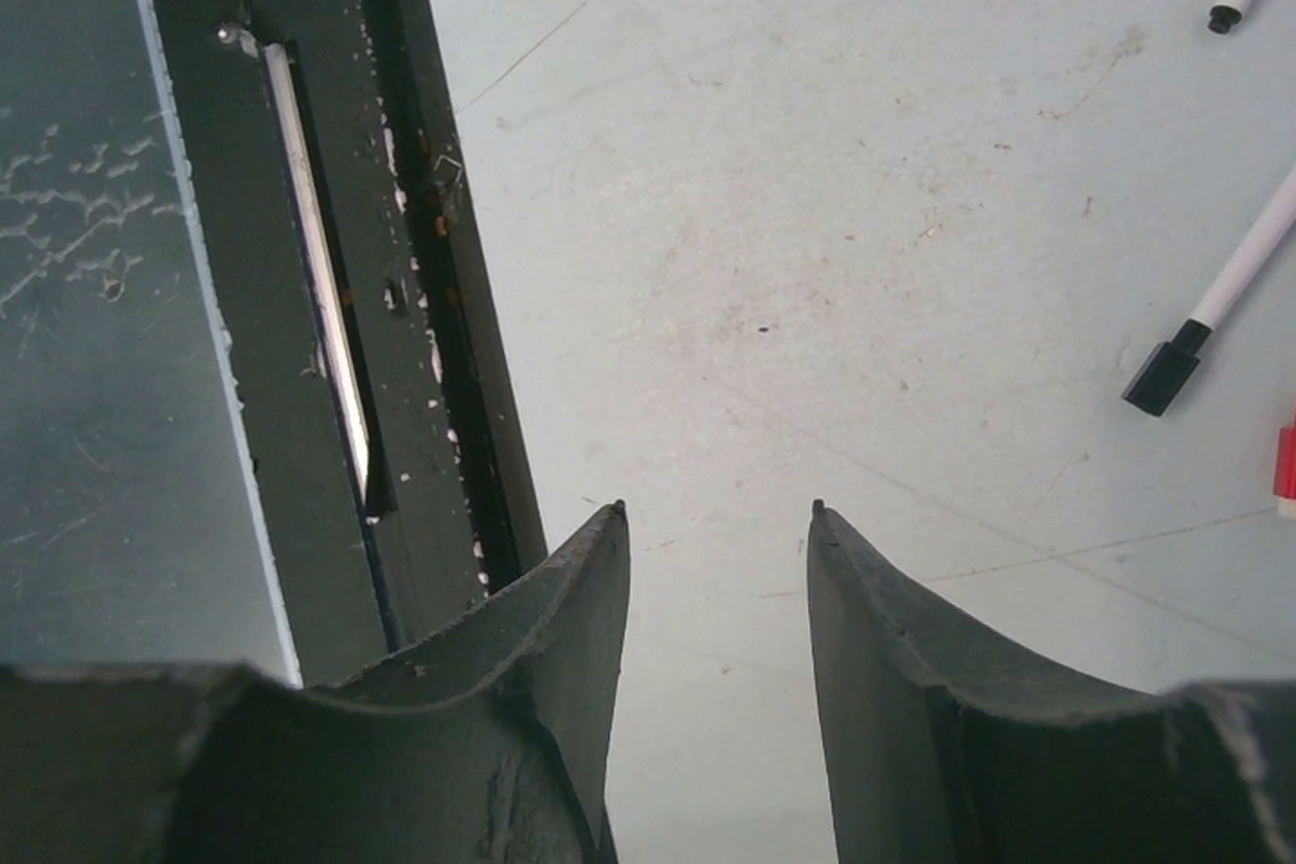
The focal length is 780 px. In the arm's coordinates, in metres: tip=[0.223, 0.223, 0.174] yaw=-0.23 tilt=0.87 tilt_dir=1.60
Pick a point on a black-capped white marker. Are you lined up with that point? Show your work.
Black-capped white marker: at (1170, 364)
Spot straight below the gripper: (837, 453)
Offset right in the image ≈ 0.114 m
Offset up in the image ≈ 0.034 m
Image right, in the arm's axes = (cos(yaw), sin(yaw)) = (cos(-0.23), sin(-0.23)) = (0.974, -0.228)
Image up, in the arm's axes = (-sin(yaw), cos(yaw)) = (0.228, 0.974)
Move = offset right × image right + offset up × image up = 0.114 × (0.974, -0.228) + 0.034 × (0.228, 0.974) = (0.119, 0.007) m
Goal = tip + move = (0.223, 0.223) + (0.119, 0.007) = (0.342, 0.230) m
Distance to move = √(0.119² + 0.007²) = 0.119 m
Lined up (within 0.02 m)? 0.119 ≥ 0.02, so no
